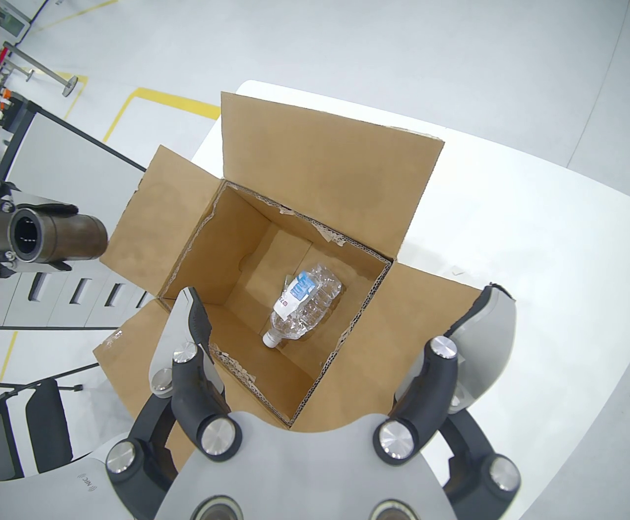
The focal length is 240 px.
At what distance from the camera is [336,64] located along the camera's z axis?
133.4 centimetres

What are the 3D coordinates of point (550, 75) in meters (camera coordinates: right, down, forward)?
(1.081, -0.859, 0.912)

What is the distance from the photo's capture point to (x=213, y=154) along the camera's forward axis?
0.66 metres

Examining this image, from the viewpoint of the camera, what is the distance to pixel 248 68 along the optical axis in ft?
5.21

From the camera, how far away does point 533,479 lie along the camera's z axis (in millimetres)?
295

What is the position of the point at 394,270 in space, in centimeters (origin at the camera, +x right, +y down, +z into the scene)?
(9.3, 0.8, 26.1)

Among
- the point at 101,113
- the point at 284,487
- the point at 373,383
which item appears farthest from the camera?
the point at 101,113

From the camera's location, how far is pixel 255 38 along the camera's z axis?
1.62 m

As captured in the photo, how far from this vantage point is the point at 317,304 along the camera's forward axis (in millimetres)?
420

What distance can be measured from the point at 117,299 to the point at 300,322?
1.02 meters

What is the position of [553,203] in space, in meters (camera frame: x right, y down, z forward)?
(0.388, -0.098, 0.349)

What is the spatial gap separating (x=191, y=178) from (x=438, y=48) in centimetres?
151.3

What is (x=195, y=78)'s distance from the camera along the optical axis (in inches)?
69.36

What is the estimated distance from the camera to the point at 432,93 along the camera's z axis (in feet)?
3.60

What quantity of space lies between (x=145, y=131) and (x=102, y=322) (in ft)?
5.27

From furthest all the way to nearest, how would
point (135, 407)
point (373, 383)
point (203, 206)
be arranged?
point (203, 206)
point (135, 407)
point (373, 383)

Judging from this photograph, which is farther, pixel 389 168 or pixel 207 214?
pixel 207 214

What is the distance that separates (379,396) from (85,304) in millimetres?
1194

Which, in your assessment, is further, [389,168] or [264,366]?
[264,366]

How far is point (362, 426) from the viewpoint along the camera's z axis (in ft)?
0.20

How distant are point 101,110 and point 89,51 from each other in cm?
148.9

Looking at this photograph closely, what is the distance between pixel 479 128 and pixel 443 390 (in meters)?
1.34

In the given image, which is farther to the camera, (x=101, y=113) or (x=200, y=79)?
(x=101, y=113)
